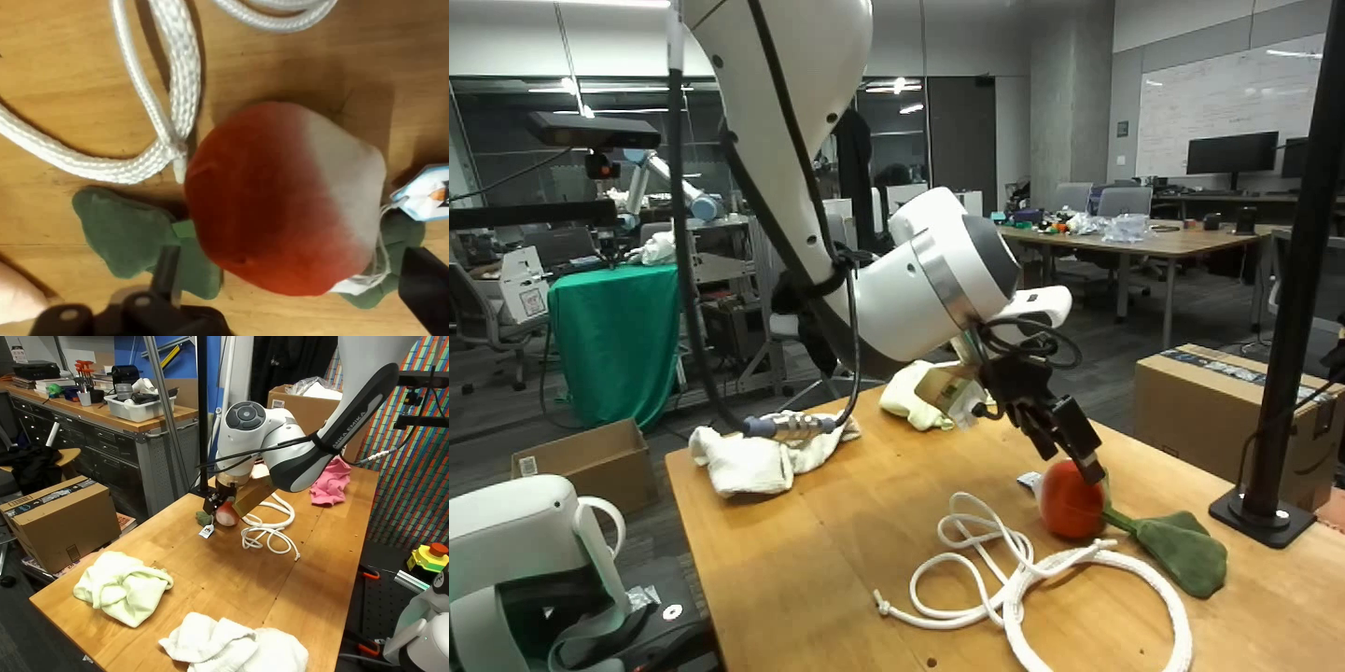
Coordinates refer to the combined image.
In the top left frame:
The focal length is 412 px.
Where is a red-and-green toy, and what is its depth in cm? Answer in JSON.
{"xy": [286, 207], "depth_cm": 14.6}
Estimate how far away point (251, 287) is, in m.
0.29
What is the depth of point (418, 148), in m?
0.19
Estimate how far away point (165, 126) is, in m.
0.19
